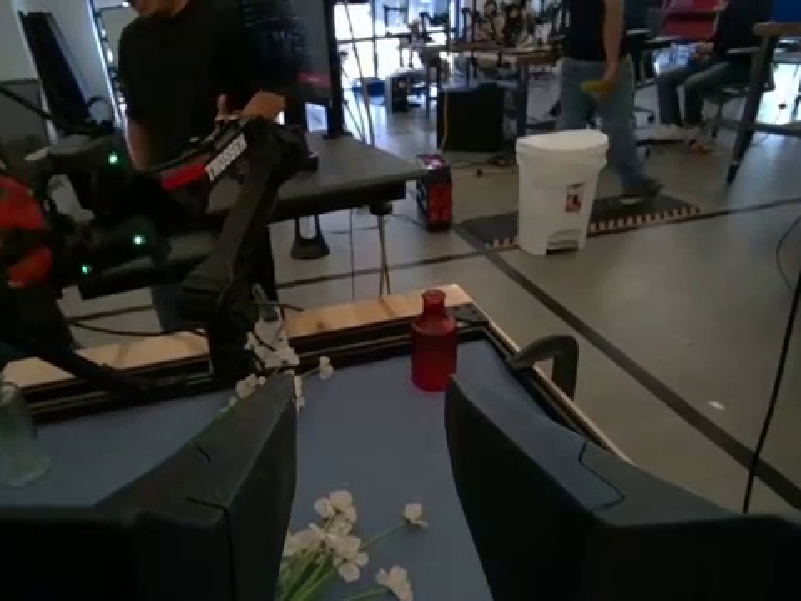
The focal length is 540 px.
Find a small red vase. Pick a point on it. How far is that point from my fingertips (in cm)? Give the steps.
Where the fingertips would meet: at (376, 395), depth ≈ 10.9 cm
Small red vase: at (436, 344), depth ≈ 67.1 cm
Forward = object depth - fingertip depth = 67.1 - 10.9 = 56.2 cm
Right of the fingertips ≈ 12.8 cm
Down from the fingertips ≈ 3.3 cm
Distance = sqrt(forward^2 + right^2 + down^2) = sqrt(56.2^2 + 12.8^2 + 3.3^2) = 57.7 cm
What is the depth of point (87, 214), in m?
0.540
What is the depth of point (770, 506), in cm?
148.8
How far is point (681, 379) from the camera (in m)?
1.994
